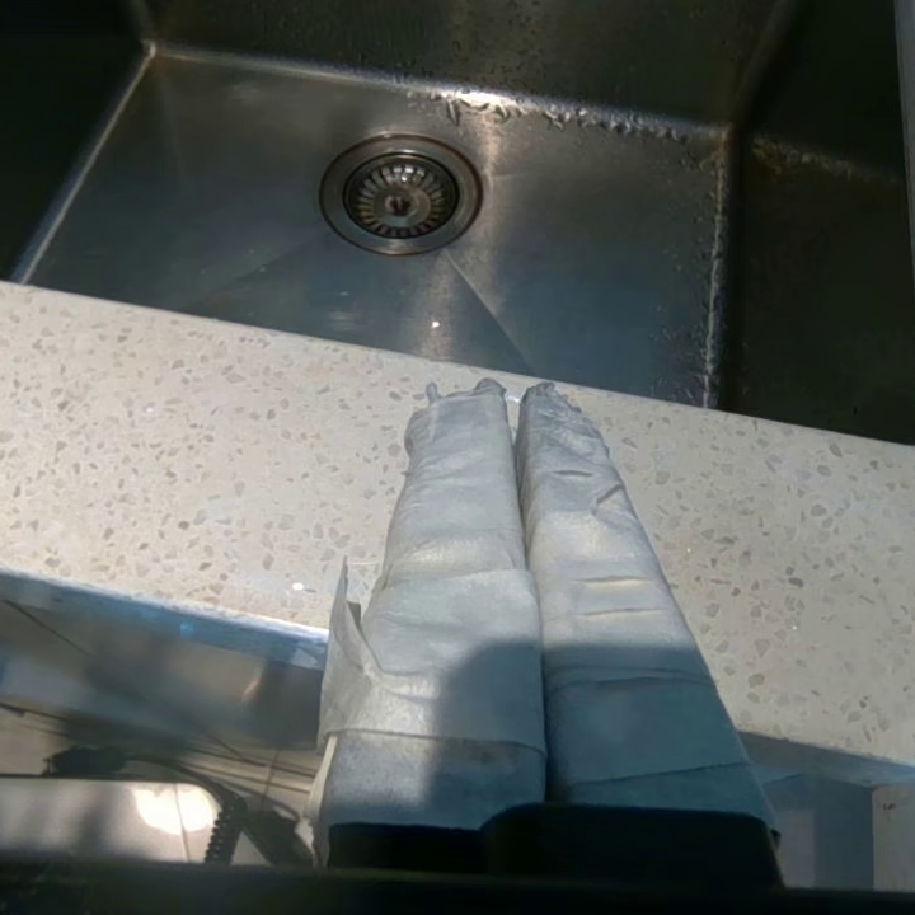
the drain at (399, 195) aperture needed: 11.5 cm
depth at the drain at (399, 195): 59.9 cm
